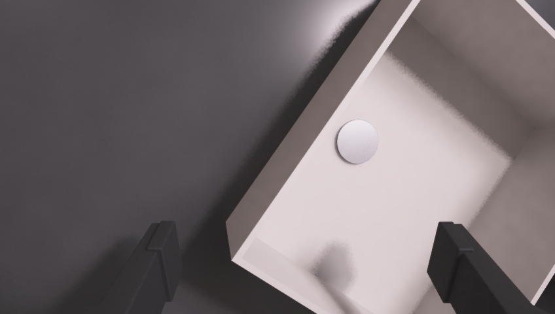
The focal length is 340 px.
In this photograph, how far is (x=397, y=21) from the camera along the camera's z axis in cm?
13.0

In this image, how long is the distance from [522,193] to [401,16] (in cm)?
12.8

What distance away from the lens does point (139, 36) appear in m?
0.165

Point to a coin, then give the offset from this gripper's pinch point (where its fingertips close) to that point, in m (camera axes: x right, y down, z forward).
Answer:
(357,141), offset (0.032, -0.046, 0.042)

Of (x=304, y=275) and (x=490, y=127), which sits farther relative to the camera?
(x=490, y=127)

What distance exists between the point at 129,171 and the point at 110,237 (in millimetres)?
34

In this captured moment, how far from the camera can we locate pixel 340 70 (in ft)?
0.541

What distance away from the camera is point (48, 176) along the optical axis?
16.1 centimetres

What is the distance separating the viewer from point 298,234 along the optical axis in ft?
0.602

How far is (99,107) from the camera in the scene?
0.164 meters

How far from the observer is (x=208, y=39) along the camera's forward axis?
0.561ft

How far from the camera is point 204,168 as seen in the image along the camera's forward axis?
175mm

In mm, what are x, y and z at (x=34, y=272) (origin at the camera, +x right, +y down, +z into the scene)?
(-117, 55, 163)

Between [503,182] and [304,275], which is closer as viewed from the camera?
[304,275]

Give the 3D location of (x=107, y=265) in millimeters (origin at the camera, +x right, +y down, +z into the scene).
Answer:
(-85, 54, 169)

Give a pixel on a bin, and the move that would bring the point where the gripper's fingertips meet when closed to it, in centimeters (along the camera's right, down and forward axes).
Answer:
(425, 168), offset (7.4, -3.1, 5.4)

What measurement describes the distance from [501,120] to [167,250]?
0.199 m
